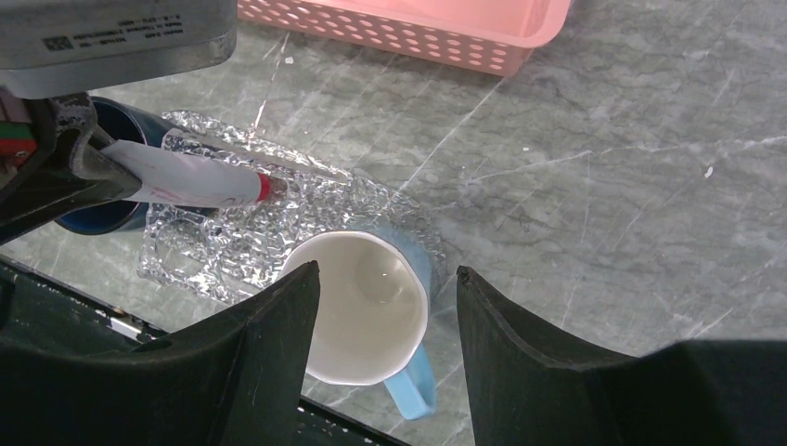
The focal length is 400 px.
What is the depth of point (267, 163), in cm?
33.0
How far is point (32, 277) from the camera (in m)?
0.369
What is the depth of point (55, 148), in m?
0.139
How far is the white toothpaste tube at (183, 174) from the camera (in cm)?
23.2
